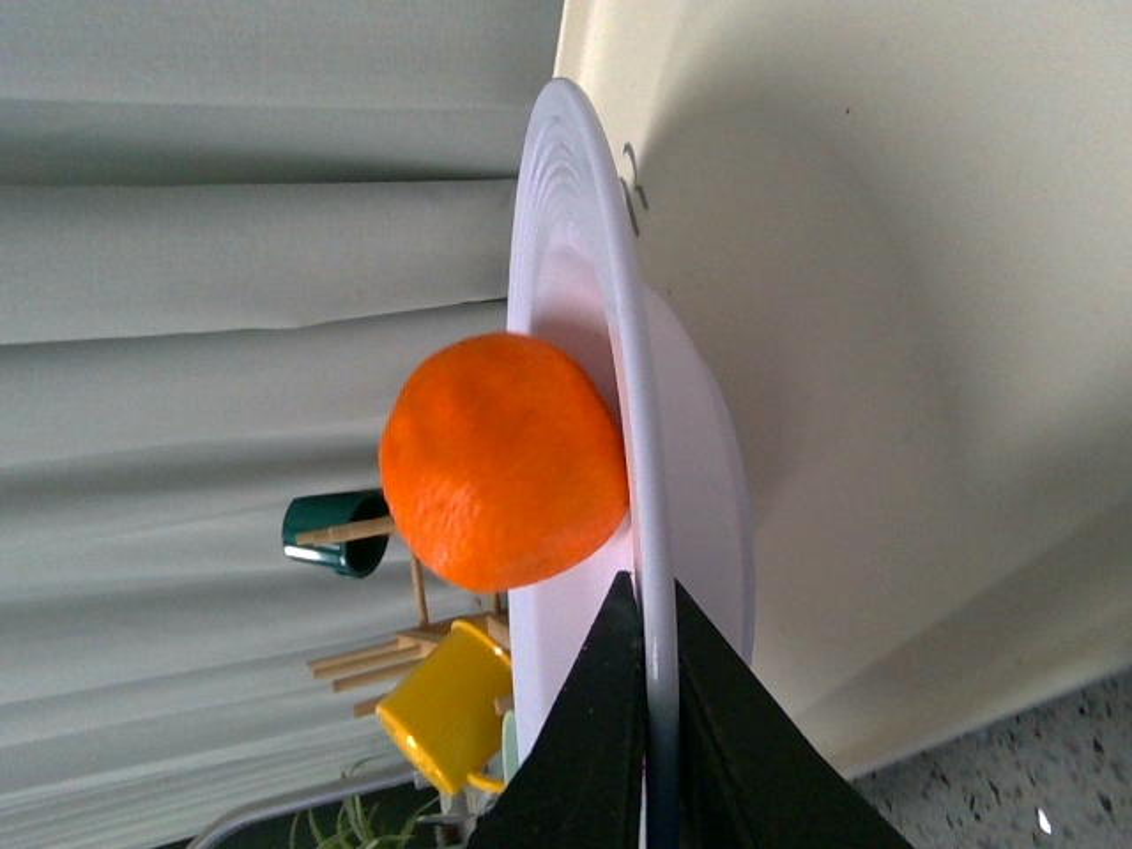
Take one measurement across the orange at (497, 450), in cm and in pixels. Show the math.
Real size: about 6.2 cm
Edges: (456, 343), (546, 577)
Size in pixels = sqrt((546 - 456)^2 + (577 - 343)^2) = 251 px
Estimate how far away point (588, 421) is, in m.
0.16
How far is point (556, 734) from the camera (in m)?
0.07
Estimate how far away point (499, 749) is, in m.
0.43
